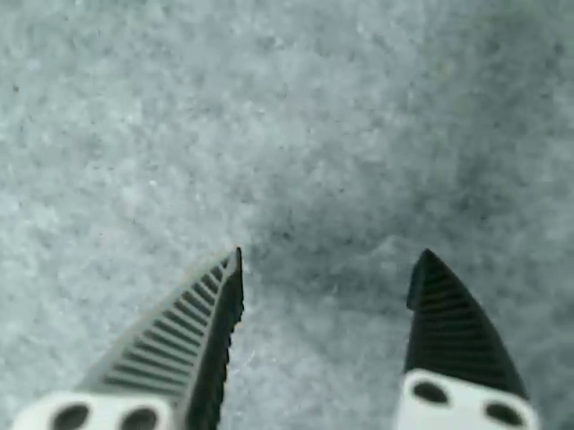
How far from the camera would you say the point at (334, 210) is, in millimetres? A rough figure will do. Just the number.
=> 131
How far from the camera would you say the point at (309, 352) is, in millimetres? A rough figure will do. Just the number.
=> 138
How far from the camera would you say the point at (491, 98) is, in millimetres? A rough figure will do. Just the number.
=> 122
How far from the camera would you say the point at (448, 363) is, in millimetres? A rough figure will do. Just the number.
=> 82
